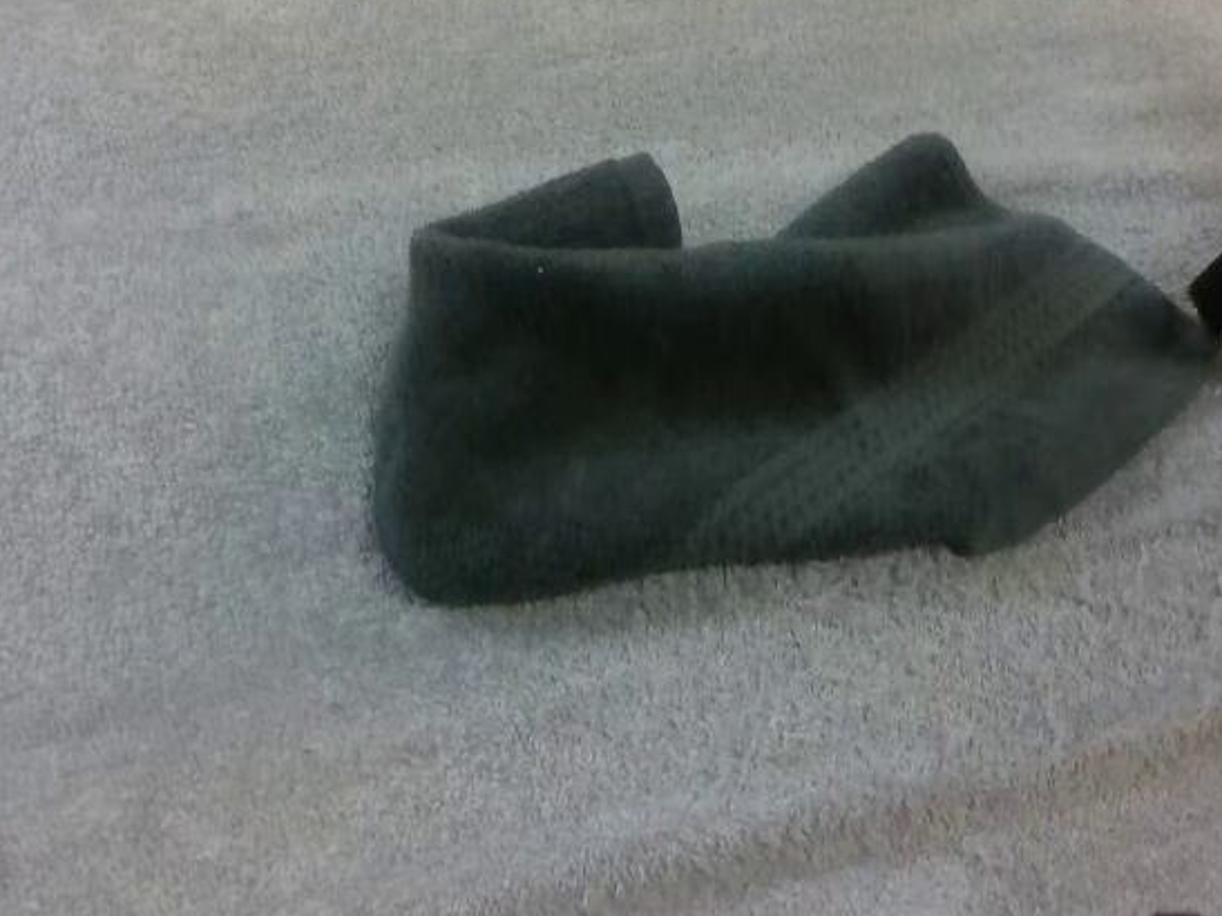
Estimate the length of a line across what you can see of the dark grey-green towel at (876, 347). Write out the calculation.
Physical span: about 22.3 cm
Opposite edges: (381, 398), (1188, 316)
Apparent span = sqrt((1188 - 381)^2 + (398 - 316)^2) = 811 px
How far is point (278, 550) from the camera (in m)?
0.303
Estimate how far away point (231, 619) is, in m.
0.293
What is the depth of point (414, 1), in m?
0.385
